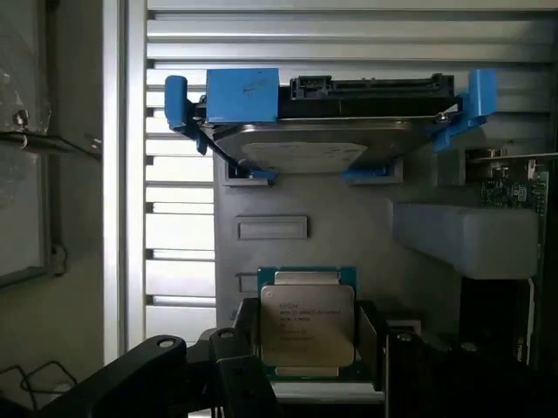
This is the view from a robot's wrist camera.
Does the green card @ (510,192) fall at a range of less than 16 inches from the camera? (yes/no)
Yes

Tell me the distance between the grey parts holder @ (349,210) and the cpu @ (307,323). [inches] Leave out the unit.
5.8

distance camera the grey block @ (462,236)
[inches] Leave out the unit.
5.7

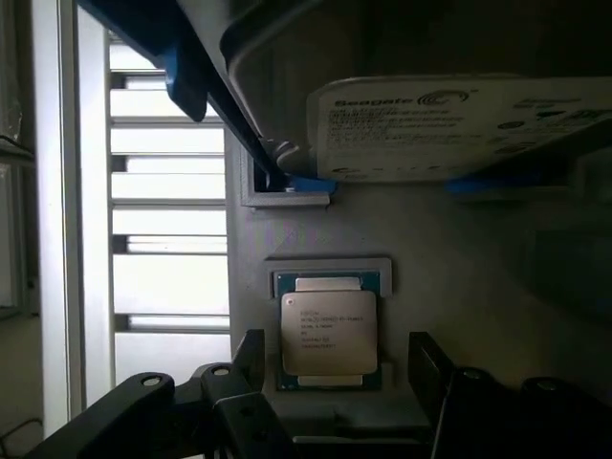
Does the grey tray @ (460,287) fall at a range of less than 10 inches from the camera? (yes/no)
Yes

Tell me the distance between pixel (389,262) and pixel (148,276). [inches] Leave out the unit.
4.6

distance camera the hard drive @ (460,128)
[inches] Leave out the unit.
3.2

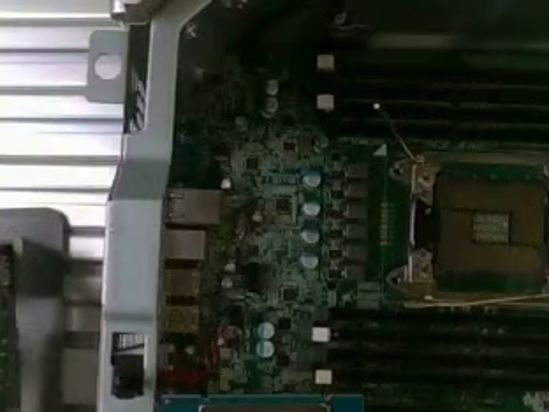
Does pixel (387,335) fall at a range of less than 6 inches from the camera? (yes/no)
No

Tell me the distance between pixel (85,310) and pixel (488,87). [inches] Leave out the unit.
9.6

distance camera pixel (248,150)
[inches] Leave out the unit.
14.5

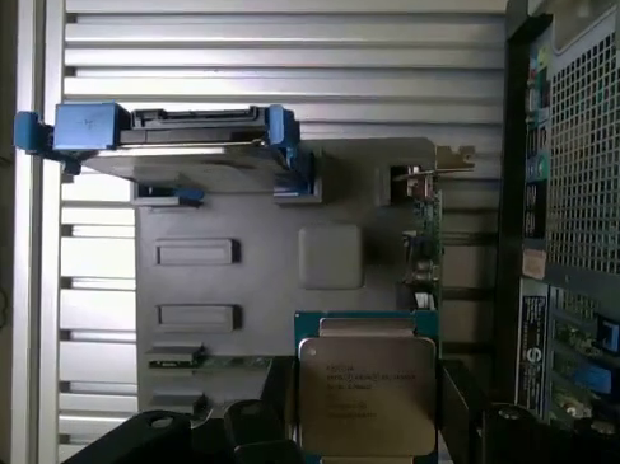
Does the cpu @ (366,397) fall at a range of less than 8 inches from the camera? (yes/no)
Yes

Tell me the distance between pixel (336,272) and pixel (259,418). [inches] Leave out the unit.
4.7

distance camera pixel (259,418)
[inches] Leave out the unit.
4.1

